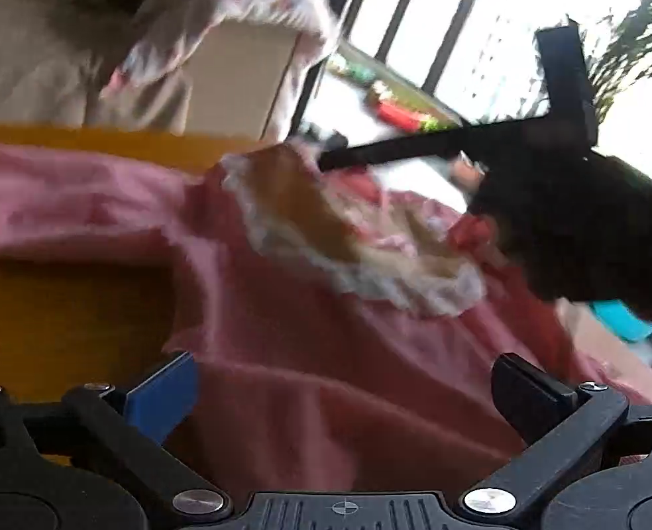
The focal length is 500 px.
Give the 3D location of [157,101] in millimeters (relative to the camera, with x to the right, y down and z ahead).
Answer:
(-333, -316, 899)

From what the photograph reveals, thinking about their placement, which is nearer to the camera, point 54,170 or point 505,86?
point 54,170

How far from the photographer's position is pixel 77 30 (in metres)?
0.891

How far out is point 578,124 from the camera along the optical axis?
0.841 ft

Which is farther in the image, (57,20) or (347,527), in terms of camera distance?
(57,20)

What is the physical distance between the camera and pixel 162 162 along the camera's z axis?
42.2 centimetres

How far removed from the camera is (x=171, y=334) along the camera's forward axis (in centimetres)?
26.4

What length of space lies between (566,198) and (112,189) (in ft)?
0.971

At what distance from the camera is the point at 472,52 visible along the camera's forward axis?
284.3cm

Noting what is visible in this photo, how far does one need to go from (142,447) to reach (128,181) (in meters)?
0.297

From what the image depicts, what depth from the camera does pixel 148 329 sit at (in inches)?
10.51

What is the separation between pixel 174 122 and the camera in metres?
0.943

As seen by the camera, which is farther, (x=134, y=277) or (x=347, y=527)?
(x=134, y=277)

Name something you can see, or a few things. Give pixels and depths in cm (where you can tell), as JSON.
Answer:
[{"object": "beige lace-edged bib", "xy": [335, 232]}, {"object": "yellow wooden table", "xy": [30, 318], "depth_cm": 23.5}]

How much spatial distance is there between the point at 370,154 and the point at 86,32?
3.006 feet

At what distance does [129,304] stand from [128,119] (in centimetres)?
73.7

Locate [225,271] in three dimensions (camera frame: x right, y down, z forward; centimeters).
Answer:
(-6.3, 0.4, 30.7)

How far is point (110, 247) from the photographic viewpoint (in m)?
0.288
